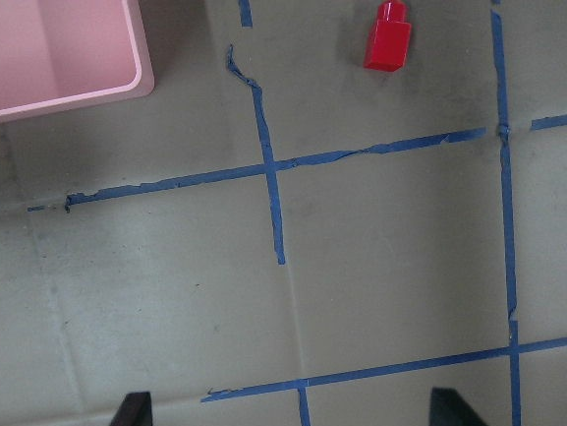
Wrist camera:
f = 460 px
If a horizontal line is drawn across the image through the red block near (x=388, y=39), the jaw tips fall below it.
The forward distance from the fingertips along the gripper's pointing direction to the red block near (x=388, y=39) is 28 centimetres.
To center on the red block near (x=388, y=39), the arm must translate right.
